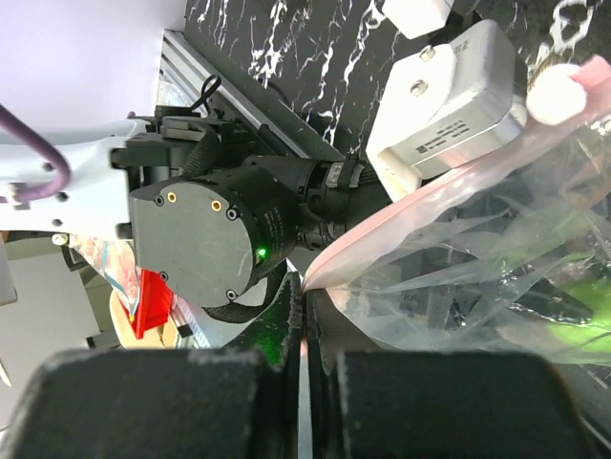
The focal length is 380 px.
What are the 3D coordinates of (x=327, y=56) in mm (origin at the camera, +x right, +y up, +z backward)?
(20, 185, -390)

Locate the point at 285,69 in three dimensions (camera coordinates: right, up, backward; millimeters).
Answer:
(-28, 194, -441)

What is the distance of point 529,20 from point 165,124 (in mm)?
252

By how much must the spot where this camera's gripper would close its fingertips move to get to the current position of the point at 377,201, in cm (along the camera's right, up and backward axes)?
(3.8, 3.6, -4.9)

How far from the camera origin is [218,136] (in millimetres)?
230

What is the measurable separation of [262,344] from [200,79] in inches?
23.80

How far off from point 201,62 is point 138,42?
0.162m

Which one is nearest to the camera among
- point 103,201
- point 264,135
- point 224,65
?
point 103,201

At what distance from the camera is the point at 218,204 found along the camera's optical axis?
15.7 cm

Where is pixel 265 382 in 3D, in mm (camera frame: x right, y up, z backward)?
(-5, -17, -43)

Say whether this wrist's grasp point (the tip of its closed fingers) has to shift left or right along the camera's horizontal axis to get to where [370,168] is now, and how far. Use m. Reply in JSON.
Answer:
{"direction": "right", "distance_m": 0.036}

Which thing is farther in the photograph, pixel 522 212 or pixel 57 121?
pixel 57 121

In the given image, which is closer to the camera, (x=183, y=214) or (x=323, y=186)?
(x=183, y=214)

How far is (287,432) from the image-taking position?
64 mm

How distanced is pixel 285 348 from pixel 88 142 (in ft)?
0.688

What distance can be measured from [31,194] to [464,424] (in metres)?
0.259

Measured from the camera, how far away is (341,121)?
1.286 ft

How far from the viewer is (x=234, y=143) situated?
24.4 centimetres

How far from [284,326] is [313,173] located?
0.439ft

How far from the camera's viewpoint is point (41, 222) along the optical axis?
0.739 feet

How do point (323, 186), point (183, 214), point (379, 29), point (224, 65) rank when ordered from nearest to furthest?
point (183, 214)
point (323, 186)
point (379, 29)
point (224, 65)

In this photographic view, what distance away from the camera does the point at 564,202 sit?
0.228 m

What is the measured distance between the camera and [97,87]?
0.662m

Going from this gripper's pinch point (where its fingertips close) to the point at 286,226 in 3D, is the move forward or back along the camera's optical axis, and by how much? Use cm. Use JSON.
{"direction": "forward", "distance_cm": 3.8}

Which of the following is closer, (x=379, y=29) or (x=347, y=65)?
(x=379, y=29)

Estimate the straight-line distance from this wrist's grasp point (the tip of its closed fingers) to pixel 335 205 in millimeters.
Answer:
66

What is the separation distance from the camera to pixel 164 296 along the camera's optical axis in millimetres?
828
